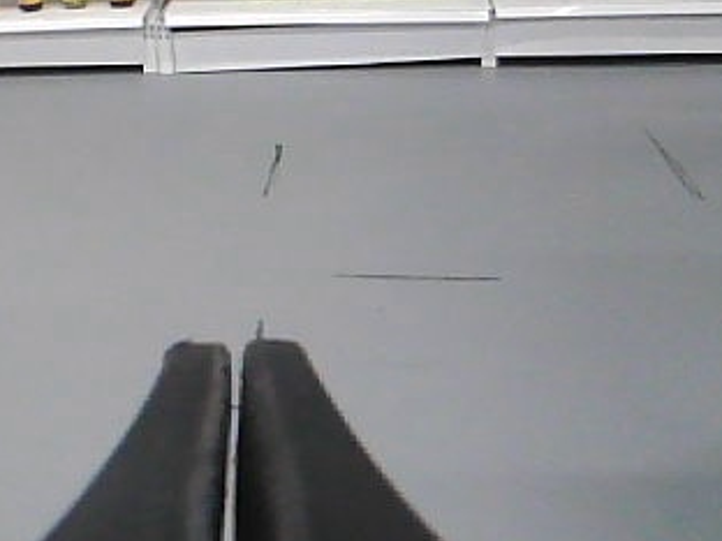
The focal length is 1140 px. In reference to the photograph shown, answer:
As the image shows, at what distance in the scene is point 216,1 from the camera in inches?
125.62

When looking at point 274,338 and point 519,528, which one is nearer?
point 519,528

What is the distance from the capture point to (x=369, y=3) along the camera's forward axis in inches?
123.06

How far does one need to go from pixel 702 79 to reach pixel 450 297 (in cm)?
131.2

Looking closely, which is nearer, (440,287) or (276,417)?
(276,417)

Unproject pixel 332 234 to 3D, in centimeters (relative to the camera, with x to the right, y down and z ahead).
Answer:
(-5.7, -6.8, 223.1)

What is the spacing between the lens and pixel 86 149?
103.15 inches

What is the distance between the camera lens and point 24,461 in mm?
1617

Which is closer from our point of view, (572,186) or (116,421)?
(116,421)

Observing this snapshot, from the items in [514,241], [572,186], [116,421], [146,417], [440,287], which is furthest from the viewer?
[572,186]

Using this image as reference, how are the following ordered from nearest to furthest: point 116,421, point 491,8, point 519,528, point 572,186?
point 519,528
point 116,421
point 572,186
point 491,8

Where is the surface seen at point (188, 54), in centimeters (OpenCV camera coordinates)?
(-47.4, -59.3, 308.2)

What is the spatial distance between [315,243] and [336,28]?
40.93 inches

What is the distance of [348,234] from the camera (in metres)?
2.232

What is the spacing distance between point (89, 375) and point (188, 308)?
24.3cm

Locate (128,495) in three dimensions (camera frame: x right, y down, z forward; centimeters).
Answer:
(-1.7, 1.7, 8.6)

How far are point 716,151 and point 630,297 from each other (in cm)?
70.1

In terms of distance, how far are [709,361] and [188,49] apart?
1739 millimetres

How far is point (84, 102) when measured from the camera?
9.512 feet

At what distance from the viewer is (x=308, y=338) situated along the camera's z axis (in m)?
1.909

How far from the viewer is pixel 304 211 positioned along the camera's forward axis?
232.3 centimetres

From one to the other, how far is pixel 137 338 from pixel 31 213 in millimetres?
563

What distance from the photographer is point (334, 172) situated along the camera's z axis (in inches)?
98.19
